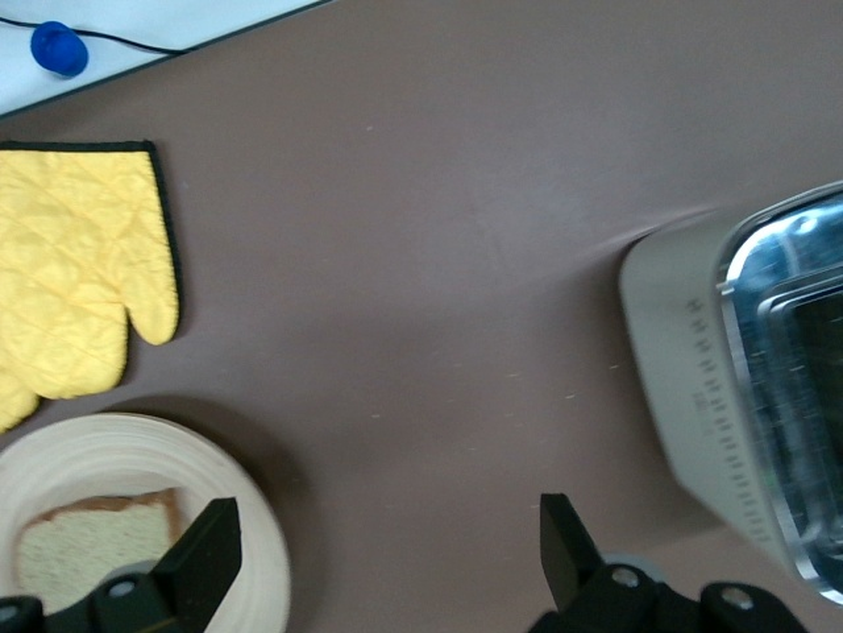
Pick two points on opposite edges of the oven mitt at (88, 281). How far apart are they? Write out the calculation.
True size ~ 22.2 cm
Opposite edges: (88, 145), (88, 393)
Apparent size = 393 - 145 = 248 px
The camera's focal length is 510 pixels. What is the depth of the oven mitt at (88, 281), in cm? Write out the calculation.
Distance from the camera = focal length * true size / apparent size = 510 * 22.2 / 248 = 45.7 cm
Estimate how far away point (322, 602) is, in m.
0.49
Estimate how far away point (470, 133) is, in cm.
45.5
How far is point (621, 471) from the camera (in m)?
0.48
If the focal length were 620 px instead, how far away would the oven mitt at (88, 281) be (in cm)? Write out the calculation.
Distance from the camera = focal length * true size / apparent size = 620 * 22.2 / 248 = 55.5 cm
